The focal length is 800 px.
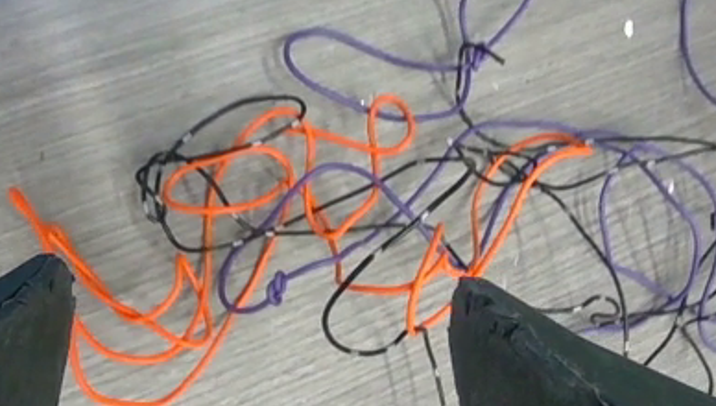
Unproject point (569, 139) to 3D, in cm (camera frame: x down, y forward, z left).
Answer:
(-2.3, 28.9, -7.3)

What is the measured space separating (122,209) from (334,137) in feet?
0.23

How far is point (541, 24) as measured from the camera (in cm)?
27.9

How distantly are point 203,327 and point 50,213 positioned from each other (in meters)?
0.06

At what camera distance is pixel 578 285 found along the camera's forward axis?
300 millimetres

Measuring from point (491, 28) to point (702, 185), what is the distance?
0.11 meters

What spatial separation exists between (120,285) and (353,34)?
0.348ft

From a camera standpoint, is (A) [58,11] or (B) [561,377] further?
(A) [58,11]

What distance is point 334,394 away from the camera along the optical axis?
0.27 meters

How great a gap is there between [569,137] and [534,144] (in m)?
0.01

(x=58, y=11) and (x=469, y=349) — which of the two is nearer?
(x=469, y=349)

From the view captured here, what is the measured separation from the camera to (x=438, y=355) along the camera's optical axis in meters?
0.28

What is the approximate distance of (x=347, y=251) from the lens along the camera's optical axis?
257 millimetres

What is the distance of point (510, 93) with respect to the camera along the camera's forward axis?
27.8 cm

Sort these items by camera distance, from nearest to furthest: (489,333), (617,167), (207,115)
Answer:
1. (489,333)
2. (207,115)
3. (617,167)

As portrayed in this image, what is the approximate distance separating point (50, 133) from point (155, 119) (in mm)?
31

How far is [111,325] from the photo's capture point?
0.769 feet

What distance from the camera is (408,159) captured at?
26.6 cm

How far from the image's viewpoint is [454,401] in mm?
285

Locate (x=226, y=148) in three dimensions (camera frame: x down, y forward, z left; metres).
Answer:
(-0.017, 0.240, 0.041)

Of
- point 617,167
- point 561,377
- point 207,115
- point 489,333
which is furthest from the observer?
point 617,167

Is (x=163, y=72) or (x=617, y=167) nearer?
(x=163, y=72)

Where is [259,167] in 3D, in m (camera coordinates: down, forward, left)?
(-0.011, 0.246, 0.031)
